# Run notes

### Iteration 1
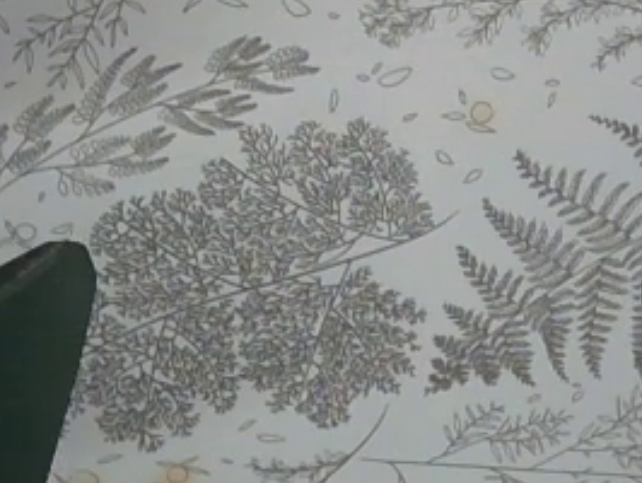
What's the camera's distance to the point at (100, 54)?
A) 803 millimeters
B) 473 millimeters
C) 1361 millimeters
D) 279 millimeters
D
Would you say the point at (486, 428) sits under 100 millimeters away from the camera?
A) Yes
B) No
B

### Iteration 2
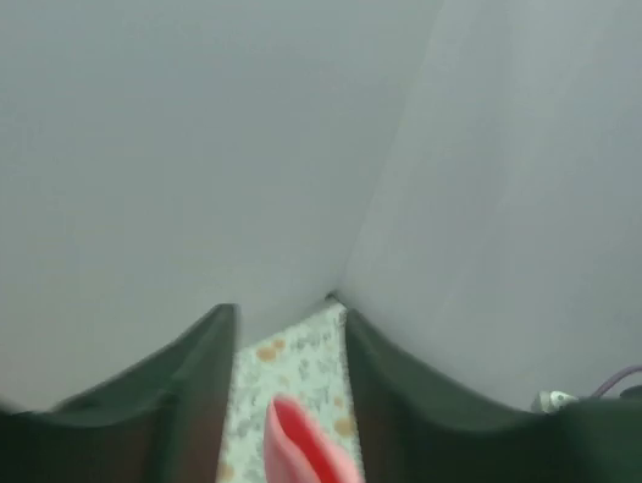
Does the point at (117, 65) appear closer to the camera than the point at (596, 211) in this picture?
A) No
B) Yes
B
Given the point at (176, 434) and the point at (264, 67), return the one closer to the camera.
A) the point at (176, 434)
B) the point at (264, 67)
A
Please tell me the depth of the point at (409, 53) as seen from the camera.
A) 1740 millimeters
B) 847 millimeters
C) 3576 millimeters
B
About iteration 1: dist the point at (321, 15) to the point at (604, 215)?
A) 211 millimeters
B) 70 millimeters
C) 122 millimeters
C
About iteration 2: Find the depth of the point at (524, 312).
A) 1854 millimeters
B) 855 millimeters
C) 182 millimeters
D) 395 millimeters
B
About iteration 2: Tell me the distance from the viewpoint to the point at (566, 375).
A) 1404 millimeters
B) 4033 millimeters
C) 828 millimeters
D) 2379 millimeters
C
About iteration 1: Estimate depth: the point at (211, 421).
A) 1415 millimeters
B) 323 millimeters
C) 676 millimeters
B
